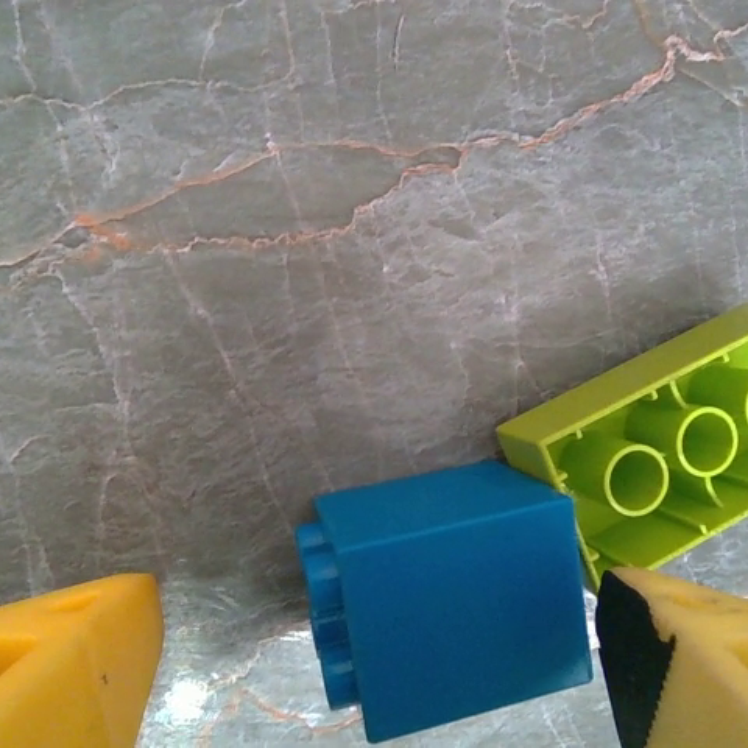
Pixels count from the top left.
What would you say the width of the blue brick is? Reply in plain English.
A gripper closing on the blue brick needs an opening of about 4.3 centimeters.
